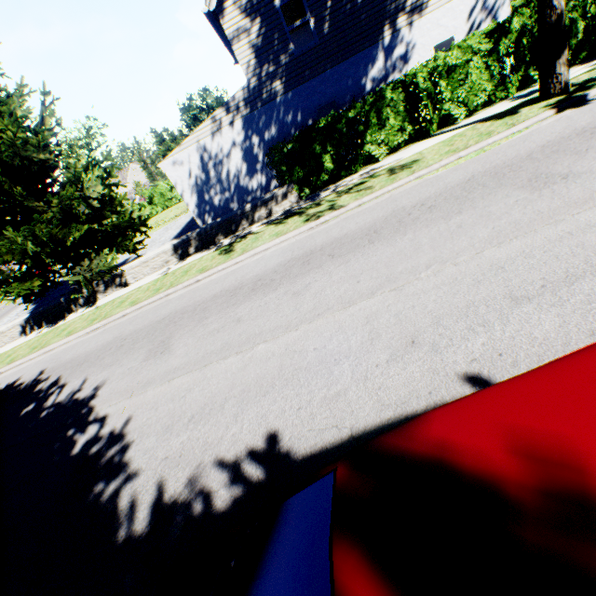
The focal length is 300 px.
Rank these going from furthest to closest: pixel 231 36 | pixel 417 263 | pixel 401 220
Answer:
pixel 231 36 > pixel 401 220 > pixel 417 263

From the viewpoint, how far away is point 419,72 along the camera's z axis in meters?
10.4

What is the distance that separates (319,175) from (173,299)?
7223 millimetres

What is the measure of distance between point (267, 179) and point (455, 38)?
917 cm

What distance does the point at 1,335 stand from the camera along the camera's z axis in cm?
1307

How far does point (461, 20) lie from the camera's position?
11.4 meters

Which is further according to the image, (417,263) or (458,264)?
(417,263)

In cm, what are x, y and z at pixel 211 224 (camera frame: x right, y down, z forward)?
(-324, -275, 1122)

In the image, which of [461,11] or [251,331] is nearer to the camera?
[251,331]

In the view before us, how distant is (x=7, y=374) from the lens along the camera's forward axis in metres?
9.93

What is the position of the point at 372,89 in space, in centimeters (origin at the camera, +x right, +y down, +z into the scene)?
(312, -865, 1238)

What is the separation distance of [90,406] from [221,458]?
3862mm

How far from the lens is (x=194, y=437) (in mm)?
3877

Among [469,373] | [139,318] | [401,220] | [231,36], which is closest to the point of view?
[469,373]

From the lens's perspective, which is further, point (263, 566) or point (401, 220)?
point (401, 220)

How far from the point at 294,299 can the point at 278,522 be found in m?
4.46

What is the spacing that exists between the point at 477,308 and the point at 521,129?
22.6 feet

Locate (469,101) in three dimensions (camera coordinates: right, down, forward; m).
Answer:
(5.73, -6.57, 9.94)

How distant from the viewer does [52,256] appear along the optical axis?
11.1 metres

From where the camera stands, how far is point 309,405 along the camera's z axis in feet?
11.4

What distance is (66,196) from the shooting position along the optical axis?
1022 centimetres

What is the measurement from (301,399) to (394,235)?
3901mm

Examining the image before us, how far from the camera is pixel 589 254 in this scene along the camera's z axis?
347cm
